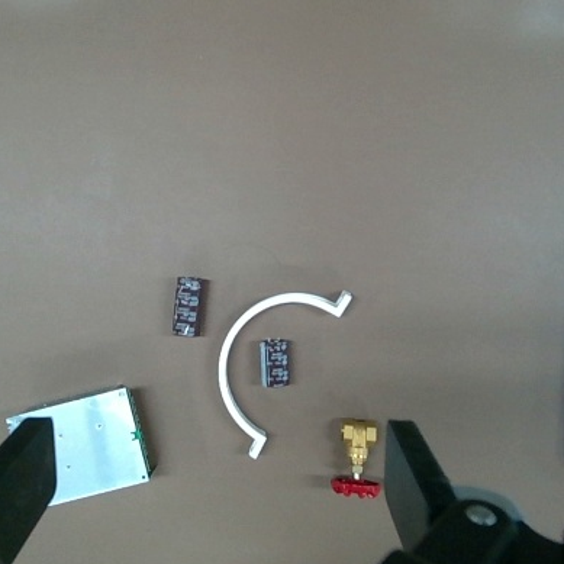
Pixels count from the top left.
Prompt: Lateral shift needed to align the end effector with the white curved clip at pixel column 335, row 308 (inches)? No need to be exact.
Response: 4 right

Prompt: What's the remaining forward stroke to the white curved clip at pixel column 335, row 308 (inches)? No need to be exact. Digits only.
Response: 17

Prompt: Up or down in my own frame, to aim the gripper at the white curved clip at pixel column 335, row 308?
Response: down

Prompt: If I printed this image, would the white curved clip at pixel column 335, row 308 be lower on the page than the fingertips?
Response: no

